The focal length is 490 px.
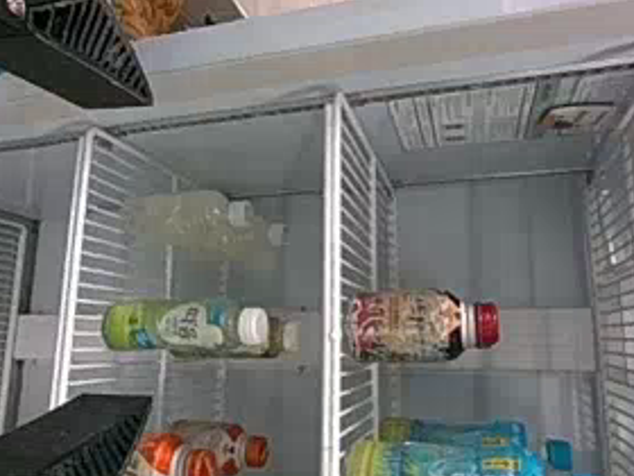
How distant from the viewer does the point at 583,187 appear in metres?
0.68

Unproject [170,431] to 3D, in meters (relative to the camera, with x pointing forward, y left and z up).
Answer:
(0.545, 0.162, -0.216)

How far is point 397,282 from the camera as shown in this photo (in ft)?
2.42

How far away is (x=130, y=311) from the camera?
53.2 cm

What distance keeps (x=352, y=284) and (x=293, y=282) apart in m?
0.34

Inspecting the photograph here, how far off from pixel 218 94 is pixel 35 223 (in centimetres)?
69.1

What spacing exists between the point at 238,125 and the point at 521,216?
0.42 meters

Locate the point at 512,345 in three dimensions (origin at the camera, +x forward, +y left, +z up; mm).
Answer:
(668, -271, -149)

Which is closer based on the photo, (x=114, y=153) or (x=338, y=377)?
(x=338, y=377)

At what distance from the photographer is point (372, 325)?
1.413ft

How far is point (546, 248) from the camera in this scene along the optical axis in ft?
2.26

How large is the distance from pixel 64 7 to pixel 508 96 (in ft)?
1.45

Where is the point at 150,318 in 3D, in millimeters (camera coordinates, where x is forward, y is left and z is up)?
(522, 175, -85)

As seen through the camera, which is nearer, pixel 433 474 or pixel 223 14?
pixel 433 474

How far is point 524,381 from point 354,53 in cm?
50.2

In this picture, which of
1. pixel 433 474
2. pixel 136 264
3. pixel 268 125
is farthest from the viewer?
pixel 136 264

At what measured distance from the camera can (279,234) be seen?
665mm

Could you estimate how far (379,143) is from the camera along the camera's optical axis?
0.59 metres

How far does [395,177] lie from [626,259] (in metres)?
0.32

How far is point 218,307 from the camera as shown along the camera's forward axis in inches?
20.29

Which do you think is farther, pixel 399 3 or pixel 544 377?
pixel 544 377

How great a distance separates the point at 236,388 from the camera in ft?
2.58

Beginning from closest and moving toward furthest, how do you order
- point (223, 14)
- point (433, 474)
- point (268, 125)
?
point (433, 474) → point (268, 125) → point (223, 14)
